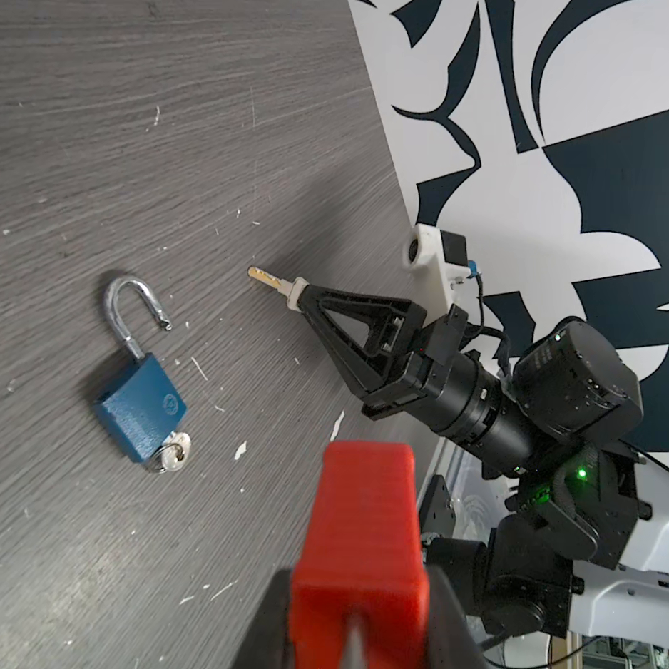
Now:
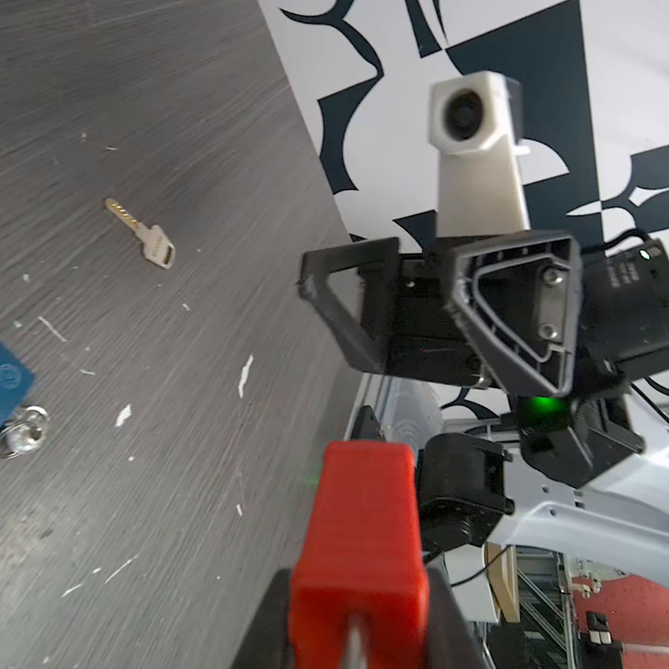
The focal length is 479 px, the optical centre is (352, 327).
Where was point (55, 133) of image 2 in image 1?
[219, 210]
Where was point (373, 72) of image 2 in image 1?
[471, 163]
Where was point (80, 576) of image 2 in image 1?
[194, 589]
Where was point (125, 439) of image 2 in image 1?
[239, 472]
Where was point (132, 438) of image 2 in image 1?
[244, 472]
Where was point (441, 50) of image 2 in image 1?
[538, 148]
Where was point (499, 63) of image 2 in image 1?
[594, 162]
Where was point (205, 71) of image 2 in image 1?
[330, 160]
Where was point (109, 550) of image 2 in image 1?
[217, 570]
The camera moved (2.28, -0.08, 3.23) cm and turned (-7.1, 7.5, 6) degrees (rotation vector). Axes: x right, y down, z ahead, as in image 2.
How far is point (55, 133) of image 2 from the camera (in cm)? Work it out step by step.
Match in image 1: (219, 210)
Lens distortion: small, but non-square pixels can throw off triangulation
Depth by eye ≈ 25.0 cm
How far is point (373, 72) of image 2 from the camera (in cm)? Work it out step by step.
Match in image 1: (471, 163)
Lens distortion: small, but non-square pixels can throw off triangulation
Depth by eye ≈ 55.1 cm
